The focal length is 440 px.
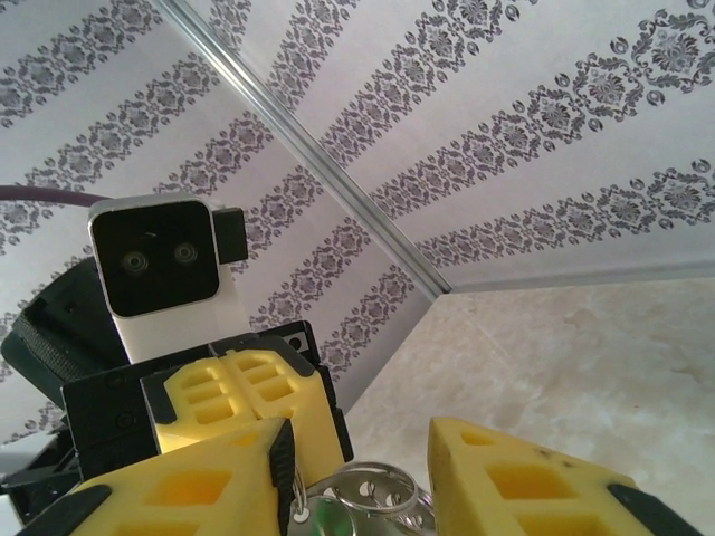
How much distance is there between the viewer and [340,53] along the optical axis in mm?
600

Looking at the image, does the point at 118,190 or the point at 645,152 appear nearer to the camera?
the point at 645,152

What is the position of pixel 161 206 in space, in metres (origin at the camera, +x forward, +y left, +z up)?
(0.164, 0.074, 0.025)

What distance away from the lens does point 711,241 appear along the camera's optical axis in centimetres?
43.5

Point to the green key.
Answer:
(322, 520)

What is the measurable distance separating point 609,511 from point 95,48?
90.3 centimetres

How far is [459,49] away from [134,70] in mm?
567

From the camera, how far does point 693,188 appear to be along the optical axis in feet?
1.342

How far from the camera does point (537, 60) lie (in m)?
0.423

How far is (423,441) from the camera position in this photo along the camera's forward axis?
55.7cm

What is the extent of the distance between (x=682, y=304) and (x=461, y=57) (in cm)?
33.7

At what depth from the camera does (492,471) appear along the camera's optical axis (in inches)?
2.74

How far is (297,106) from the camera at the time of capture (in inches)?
30.47

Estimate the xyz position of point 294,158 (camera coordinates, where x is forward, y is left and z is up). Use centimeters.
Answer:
(83.5, 12.0, 21.8)

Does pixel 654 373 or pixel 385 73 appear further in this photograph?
pixel 385 73

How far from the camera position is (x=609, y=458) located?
35.9 cm

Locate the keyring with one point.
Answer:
(370, 491)

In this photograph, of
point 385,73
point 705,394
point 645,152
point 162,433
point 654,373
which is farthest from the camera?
point 385,73

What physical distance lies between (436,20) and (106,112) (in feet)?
1.840
